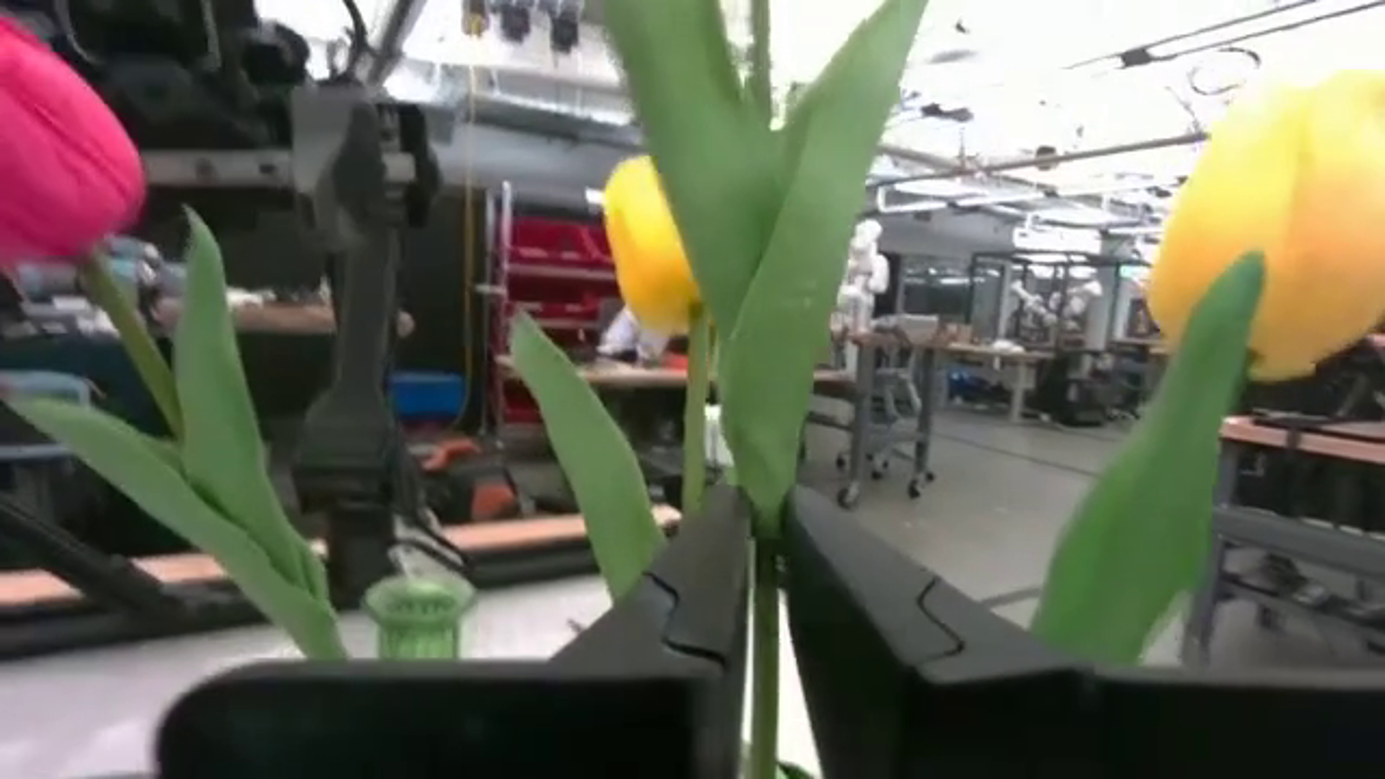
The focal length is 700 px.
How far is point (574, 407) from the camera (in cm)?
15.9
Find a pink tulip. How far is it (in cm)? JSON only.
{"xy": [70, 154], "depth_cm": 12.8}
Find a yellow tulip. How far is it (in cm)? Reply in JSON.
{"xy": [1282, 195], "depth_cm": 9.6}
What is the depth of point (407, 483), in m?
0.62
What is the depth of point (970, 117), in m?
5.12
